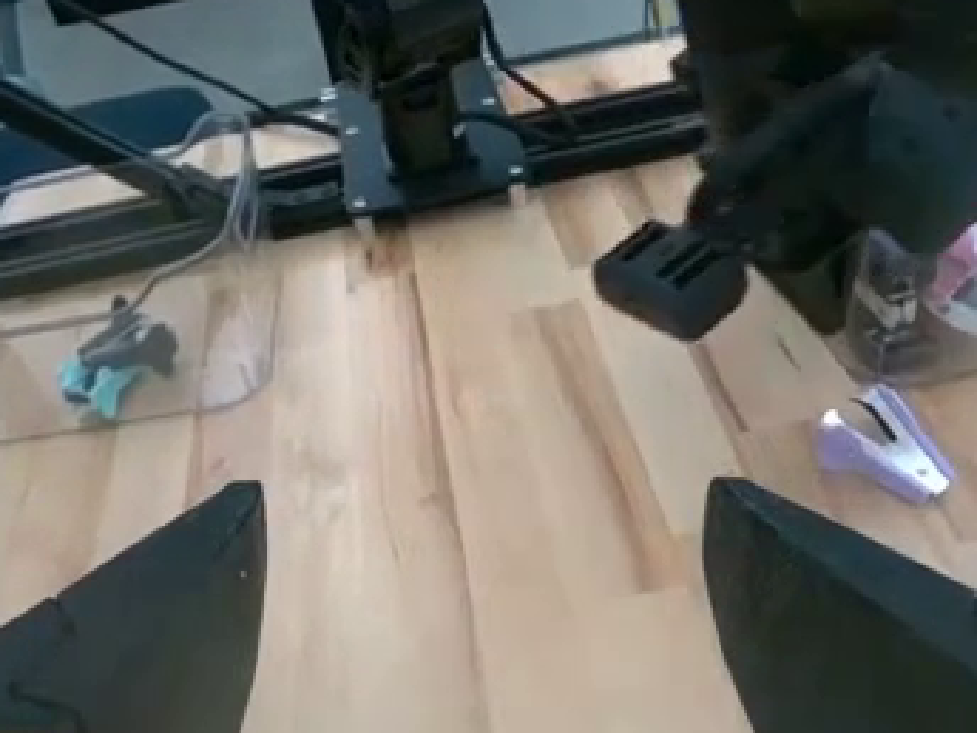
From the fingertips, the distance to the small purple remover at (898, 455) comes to 36 cm.
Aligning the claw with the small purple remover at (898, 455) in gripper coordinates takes 21 cm right and 13 cm down.
